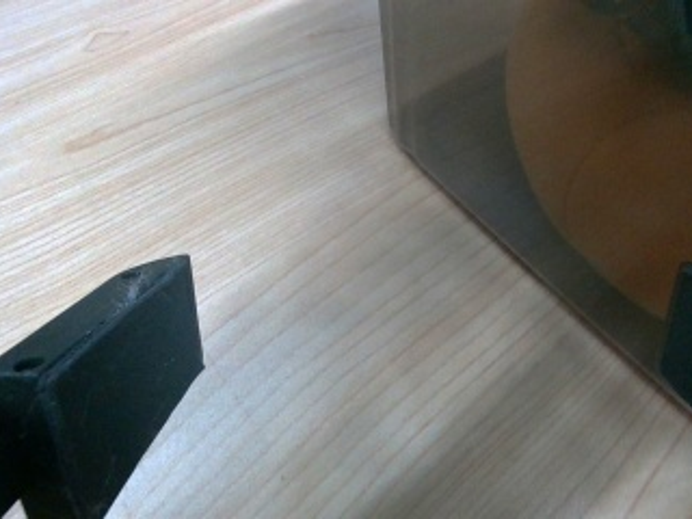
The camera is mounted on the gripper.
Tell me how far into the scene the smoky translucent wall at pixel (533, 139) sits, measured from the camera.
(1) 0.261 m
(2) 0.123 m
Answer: 2
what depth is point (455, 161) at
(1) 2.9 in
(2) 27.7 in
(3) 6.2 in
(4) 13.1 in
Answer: 3
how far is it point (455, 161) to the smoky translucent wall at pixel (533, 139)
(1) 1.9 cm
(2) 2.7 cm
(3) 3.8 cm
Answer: 3
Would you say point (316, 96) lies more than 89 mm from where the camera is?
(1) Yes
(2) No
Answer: 1
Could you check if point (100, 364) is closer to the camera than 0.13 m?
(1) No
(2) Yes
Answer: 2
